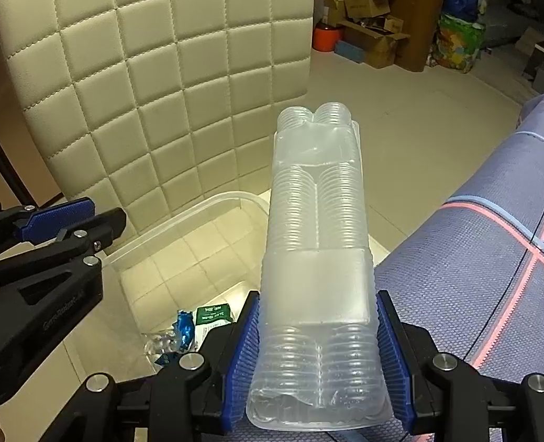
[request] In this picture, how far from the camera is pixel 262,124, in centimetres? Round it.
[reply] Approx. 48 centimetres
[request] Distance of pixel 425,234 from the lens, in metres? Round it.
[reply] Approx. 0.18 metres
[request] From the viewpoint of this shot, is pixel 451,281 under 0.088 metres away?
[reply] No
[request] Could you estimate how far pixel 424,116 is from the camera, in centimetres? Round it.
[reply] Approx. 157 centimetres
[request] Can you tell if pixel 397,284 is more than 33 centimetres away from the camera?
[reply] No
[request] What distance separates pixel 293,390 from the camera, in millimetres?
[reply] Approx. 88 millimetres
